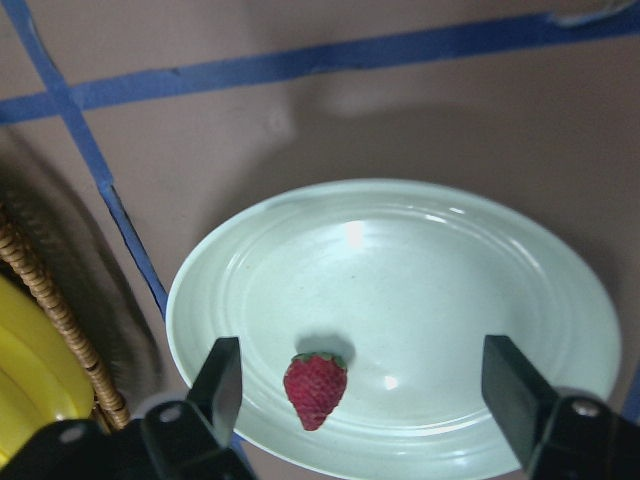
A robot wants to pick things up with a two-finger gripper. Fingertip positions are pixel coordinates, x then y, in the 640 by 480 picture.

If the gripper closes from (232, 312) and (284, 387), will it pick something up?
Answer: No

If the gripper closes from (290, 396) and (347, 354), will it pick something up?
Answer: Yes

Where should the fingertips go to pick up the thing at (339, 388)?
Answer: [[280, 383], [363, 366]]

